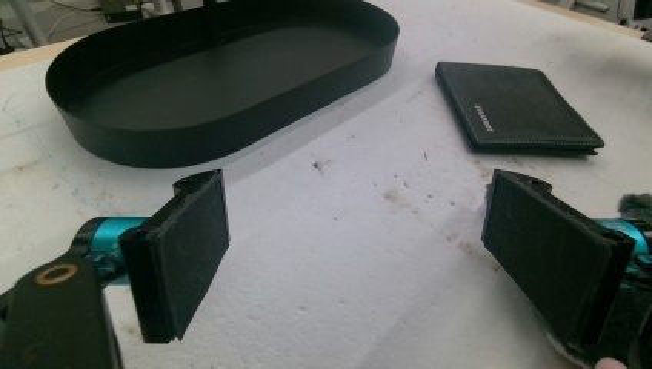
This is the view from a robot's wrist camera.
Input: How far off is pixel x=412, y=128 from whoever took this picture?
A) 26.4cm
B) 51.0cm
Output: A
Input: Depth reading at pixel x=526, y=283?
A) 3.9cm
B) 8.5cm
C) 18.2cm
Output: B
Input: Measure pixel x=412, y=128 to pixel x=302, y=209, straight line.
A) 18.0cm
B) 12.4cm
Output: B
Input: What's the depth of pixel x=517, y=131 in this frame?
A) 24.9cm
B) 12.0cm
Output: A
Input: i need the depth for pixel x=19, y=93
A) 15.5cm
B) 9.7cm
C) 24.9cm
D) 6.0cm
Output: C
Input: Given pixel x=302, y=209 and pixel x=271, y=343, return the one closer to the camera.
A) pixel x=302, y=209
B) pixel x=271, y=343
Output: B
